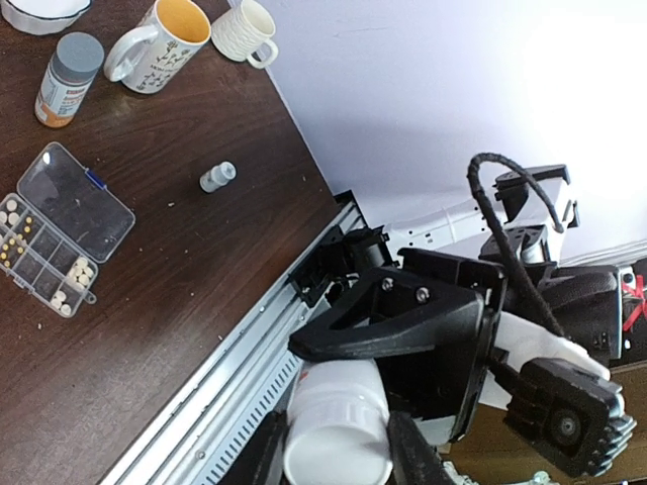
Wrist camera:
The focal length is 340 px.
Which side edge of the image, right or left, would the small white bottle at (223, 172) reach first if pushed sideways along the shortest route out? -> left
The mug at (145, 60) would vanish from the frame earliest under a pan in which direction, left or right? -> right
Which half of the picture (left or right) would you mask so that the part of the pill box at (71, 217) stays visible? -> right
